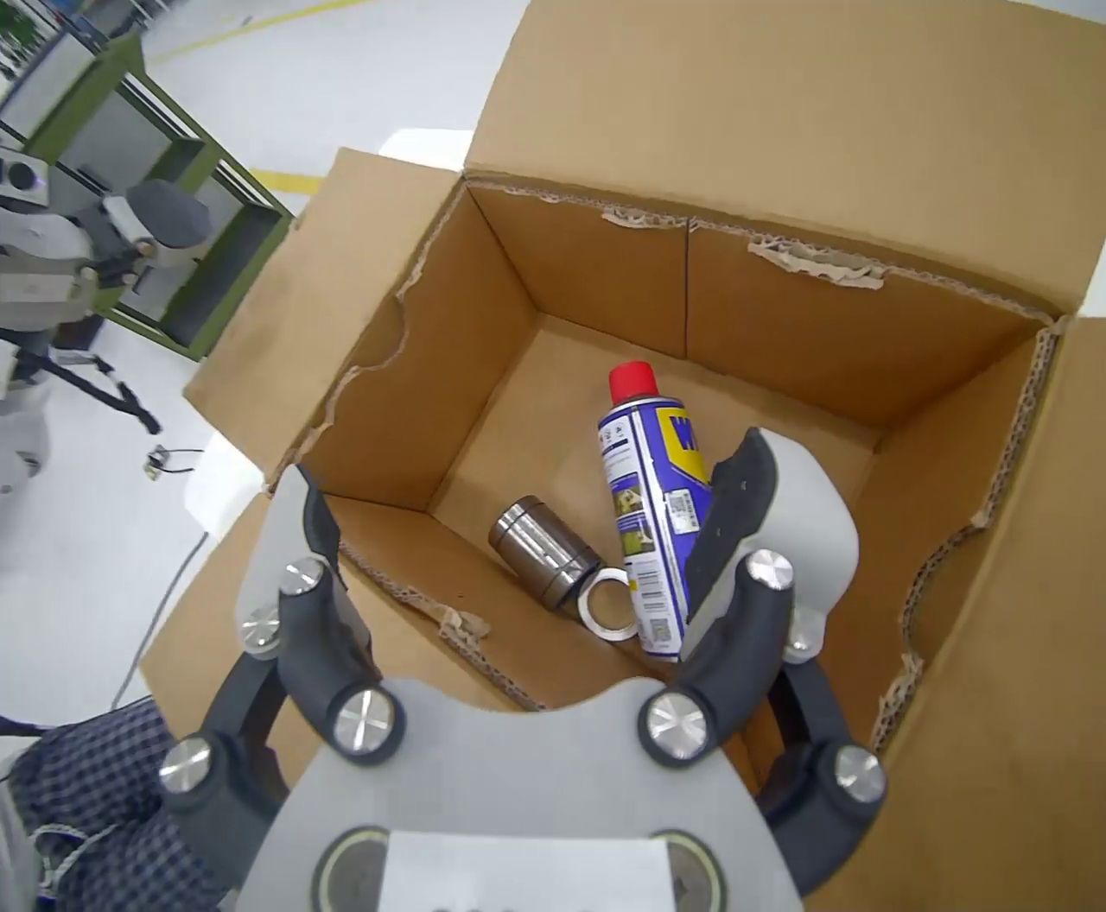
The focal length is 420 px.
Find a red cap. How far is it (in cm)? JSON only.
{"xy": [632, 378], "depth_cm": 29.6}
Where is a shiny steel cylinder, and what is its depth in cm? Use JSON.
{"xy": [550, 559], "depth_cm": 28.4}
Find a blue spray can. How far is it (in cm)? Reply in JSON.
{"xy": [654, 466], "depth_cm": 25.7}
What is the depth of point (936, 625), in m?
0.133
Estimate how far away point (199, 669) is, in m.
0.209
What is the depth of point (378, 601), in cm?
19.4
